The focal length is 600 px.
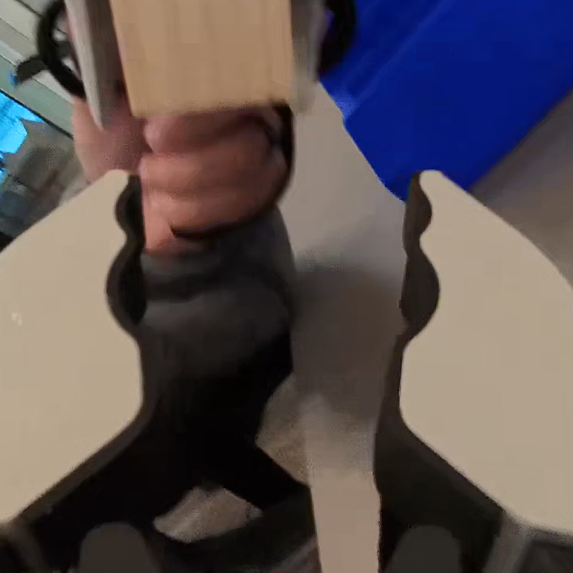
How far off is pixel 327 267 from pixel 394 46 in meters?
0.205

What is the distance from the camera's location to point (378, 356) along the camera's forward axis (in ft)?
1.255

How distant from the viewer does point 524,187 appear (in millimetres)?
351

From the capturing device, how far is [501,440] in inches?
2.85

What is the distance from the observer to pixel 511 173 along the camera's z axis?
36.4 cm

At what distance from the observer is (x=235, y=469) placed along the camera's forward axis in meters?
0.592

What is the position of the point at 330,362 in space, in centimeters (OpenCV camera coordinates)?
(3.1, 4.9, 41.8)

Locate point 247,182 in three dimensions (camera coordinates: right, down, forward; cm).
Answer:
(-1.6, -4.4, 24.5)

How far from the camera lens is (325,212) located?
545mm

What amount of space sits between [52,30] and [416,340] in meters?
0.173

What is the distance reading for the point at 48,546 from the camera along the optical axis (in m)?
0.067

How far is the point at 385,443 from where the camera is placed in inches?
3.02

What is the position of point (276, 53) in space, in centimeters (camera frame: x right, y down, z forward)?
(-0.2, -5.5, 13.3)

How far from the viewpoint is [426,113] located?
346 mm
